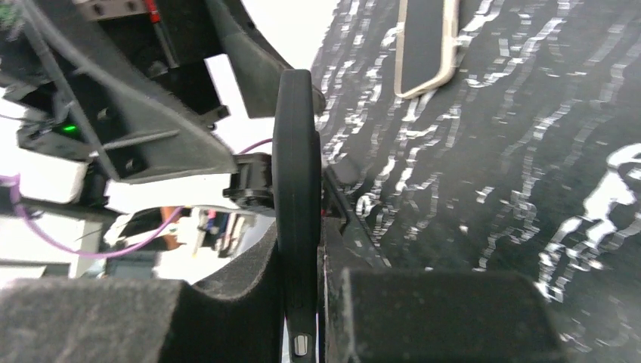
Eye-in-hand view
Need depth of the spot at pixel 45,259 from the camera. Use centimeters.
257.4 cm
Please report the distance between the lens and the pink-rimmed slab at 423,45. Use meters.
0.355 m
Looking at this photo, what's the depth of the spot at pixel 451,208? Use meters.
0.300 m
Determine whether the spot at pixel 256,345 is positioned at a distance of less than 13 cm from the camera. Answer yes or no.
Yes
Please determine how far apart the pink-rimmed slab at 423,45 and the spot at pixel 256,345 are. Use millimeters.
365 mm
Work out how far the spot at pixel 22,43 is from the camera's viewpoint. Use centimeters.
20.0 cm
